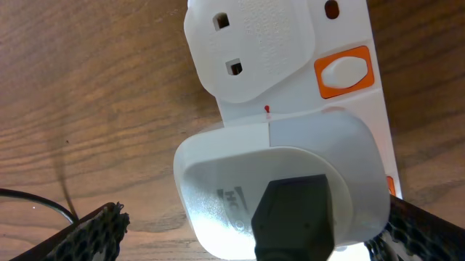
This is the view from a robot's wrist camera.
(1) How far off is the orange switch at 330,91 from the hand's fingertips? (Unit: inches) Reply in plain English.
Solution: It measures 2.5 inches.
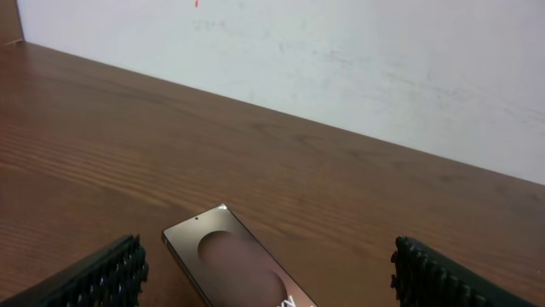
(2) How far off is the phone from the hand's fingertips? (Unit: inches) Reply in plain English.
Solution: It measures 7.1 inches.
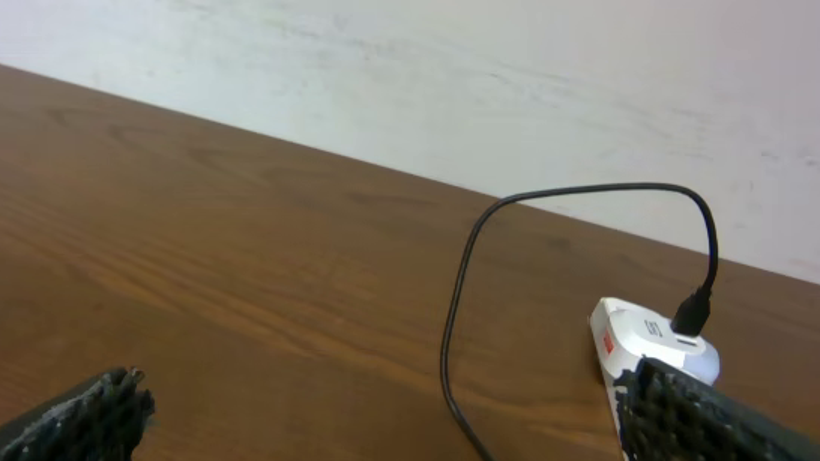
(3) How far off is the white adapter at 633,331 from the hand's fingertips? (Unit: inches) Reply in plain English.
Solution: It measures 11.5 inches.
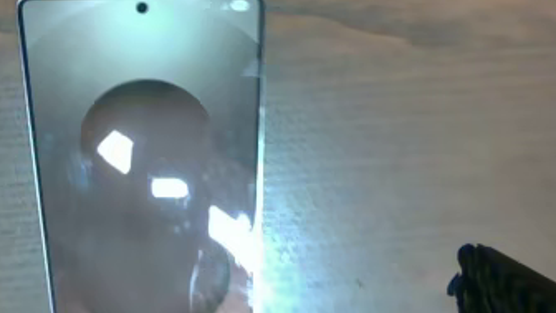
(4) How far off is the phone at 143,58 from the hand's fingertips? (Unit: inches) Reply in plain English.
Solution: It measures 3.6 inches.
